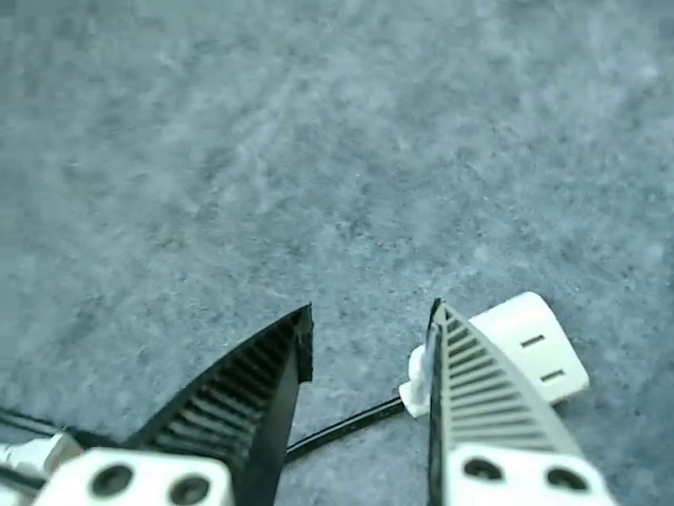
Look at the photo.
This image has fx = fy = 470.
Of the white outlet block at [532, 342] and the surface at [8, 55], which sits deeper in the scene? Use a full sentence.
Answer:
Comparing the white outlet block at [532, 342] with the surface at [8, 55], the object at greater depth is the surface at [8, 55].
Which is at a greater distance from the camera, the surface at [147, 488] or the surface at [46, 154]? Use a full sentence.
Answer:
Ranking the surface at [147, 488] and the surface at [46, 154] by depth, the farther comes out as the surface at [46, 154].
Camera distance of the surface at [620, 368]? No need to be exact. Use a full sentence.
Answer:
Along the camera's viewing axis, the surface at [620, 368] is 16 cm out.
the camera and the surface at [502, 332] less than 20 cm apart?
Answer:
yes
What distance separates the surface at [656, 469] from the camera? No need to be exact. Use a full sentence.
Answer:
From the viewpoint of this photo, the surface at [656, 469] is 16 cm away.
Using depth, how far is the surface at [142, 401] from the white outlet block at [532, 342]? No need to be exact. Use a full sentence.
Answer:
The direct distance between the surface at [142, 401] and the white outlet block at [532, 342] works out to 14 cm.
Please report the distance between the lens and the surface at [142, 401]. No need to be exact. Use a full sentence.
Answer:
The surface at [142, 401] sits 18 cm from the camera.
